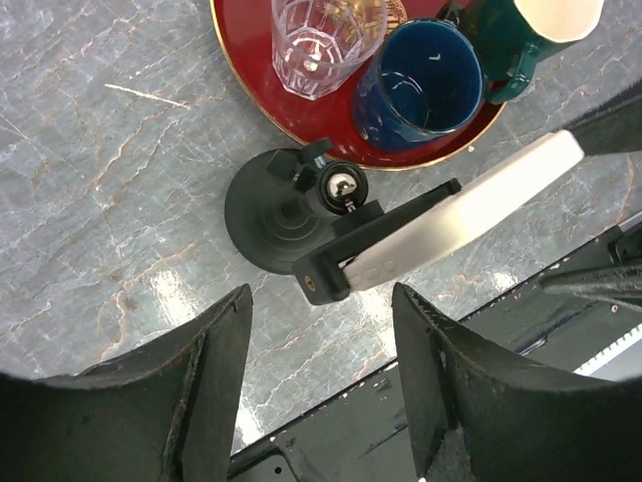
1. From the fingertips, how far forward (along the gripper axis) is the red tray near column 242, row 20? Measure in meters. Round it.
approx. 0.29 meters
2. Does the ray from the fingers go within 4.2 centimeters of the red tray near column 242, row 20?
no
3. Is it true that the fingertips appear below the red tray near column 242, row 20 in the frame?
yes
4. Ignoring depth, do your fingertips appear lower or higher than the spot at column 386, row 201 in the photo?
lower
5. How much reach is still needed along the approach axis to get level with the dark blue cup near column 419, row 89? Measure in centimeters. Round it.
approx. 27 centimeters
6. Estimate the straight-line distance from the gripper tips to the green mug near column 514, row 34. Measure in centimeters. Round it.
approx. 27 centimeters
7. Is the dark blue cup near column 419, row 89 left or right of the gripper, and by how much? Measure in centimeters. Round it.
9 centimeters right
